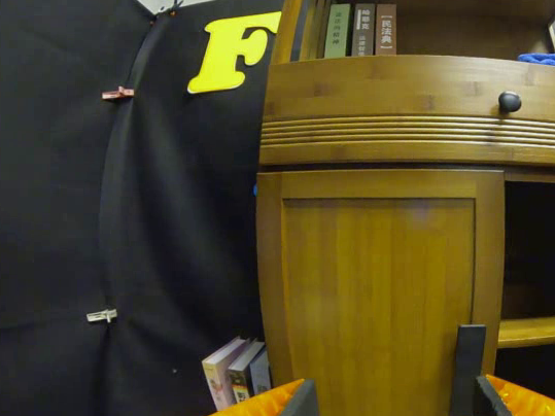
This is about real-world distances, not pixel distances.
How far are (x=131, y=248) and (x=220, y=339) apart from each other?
389mm

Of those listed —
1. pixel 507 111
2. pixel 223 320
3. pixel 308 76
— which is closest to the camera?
pixel 507 111

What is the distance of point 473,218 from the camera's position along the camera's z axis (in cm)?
29.5

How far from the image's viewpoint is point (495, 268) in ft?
0.923

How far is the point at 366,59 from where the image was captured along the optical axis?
349mm

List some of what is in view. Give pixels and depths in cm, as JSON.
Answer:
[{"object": "wooden shoe cabinet", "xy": [458, 118], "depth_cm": 30.3}, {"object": "drawer knob", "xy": [508, 101], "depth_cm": 26.5}, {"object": "dark vertical handle", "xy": [469, 371], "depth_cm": 26.4}]

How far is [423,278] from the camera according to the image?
31.2cm

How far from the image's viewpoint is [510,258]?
527 millimetres

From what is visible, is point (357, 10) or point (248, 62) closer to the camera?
point (357, 10)

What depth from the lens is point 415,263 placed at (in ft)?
1.037

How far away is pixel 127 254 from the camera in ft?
2.985

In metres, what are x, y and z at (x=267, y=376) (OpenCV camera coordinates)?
(-0.044, 0.352, 0.553)

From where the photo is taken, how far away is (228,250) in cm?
85.9

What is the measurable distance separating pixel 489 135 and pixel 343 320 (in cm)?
28.5

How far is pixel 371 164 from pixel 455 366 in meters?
0.266

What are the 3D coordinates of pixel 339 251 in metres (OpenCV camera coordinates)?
(0.065, 0.053, 0.346)

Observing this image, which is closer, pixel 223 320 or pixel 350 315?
pixel 350 315

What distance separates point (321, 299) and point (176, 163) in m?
0.702
